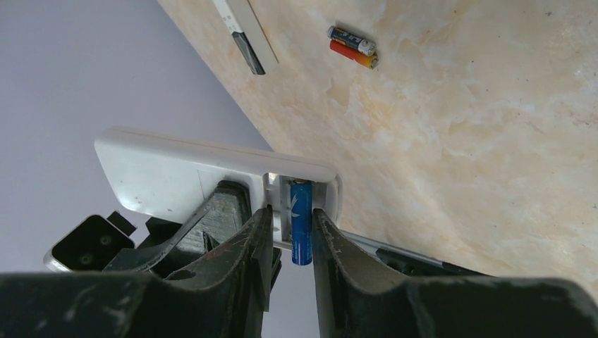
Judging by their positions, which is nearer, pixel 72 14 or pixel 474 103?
pixel 474 103

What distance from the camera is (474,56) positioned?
175mm

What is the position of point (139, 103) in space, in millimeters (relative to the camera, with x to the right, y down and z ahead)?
(-312, -132, 594)

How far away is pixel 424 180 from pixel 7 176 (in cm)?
66.6

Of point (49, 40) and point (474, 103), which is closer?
point (474, 103)

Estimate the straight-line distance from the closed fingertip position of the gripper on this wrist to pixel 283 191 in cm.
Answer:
1.3

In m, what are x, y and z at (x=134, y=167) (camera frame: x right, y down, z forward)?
(-0.086, -0.002, 0.157)

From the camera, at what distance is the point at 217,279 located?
6.7cm

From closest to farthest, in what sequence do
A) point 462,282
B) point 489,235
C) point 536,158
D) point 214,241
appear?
point 462,282
point 214,241
point 536,158
point 489,235

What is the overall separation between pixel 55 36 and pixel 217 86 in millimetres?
296

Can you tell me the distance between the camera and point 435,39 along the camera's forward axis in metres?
0.187

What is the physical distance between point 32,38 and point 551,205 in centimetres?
77.4

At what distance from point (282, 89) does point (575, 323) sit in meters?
0.392

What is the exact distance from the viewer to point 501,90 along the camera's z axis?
0.176m

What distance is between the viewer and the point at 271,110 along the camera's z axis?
0.478m

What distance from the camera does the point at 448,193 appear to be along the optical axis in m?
0.279

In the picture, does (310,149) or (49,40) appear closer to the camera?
(310,149)

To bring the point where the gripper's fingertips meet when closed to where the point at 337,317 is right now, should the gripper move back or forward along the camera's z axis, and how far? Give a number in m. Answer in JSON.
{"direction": "back", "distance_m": 0.082}

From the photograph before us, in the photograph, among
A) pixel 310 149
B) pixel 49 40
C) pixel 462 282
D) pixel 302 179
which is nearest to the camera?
pixel 462 282

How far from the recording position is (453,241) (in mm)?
328

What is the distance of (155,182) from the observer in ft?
0.523

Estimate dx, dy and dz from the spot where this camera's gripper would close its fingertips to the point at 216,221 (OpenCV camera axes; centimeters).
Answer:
(-3.7, 0.4, 0.1)

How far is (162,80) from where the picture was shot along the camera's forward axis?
0.608m

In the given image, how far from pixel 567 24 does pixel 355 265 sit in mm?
148

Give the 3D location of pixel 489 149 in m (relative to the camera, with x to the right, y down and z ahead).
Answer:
(0.132, -0.015, 0.211)

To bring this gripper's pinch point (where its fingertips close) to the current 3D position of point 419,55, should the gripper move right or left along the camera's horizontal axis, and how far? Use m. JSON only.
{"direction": "right", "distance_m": 0.085}

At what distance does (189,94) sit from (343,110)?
1.374 ft
